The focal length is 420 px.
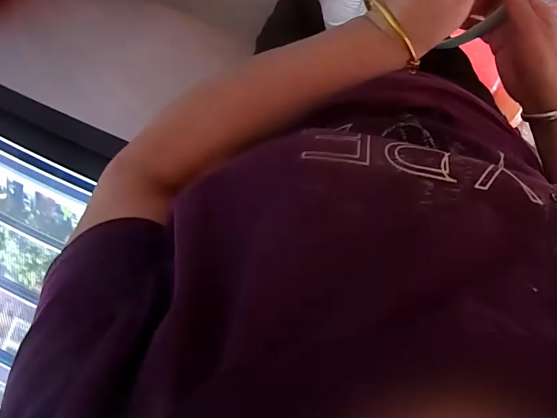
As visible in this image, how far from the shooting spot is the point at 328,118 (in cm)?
28.0

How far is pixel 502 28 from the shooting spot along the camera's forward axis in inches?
12.42

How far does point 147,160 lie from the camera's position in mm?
281

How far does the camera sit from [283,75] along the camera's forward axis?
0.277 metres

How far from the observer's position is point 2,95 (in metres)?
0.603
